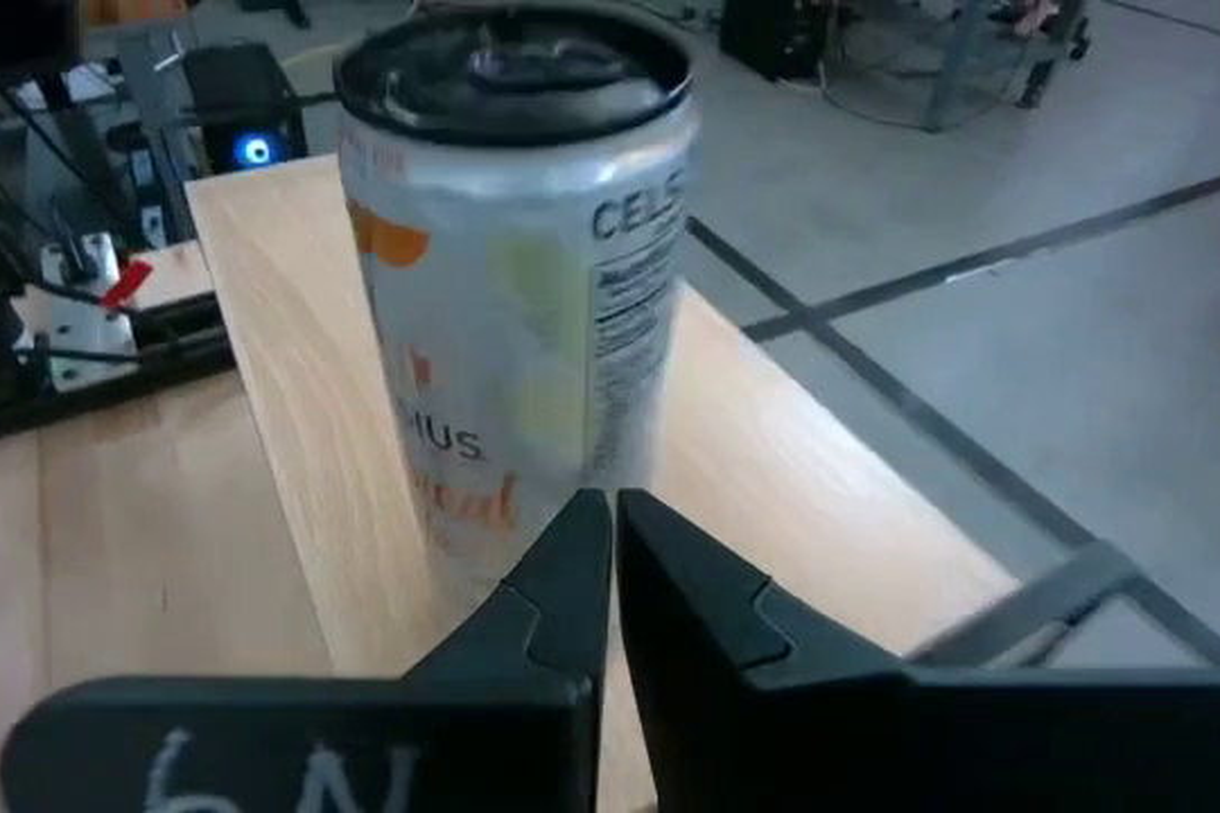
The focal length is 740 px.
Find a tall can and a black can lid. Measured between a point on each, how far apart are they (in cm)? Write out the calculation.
Tall can: pixel (520, 125), depth: about 10.4 cm
Black can lid: pixel (430, 66), depth: about 11.8 cm
Gap in the image plane: about 2.1 cm
Depth gap = 11.8 - 10.4 = 1.4 cm
Straight-line distance = sqrt(gap in the image plane^2 + depth gap^2) = sqrt(2.1^2 + 1.4^2) = 2.5 cm
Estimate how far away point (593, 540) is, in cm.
8.6
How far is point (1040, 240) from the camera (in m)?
2.263
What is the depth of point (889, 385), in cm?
177.9
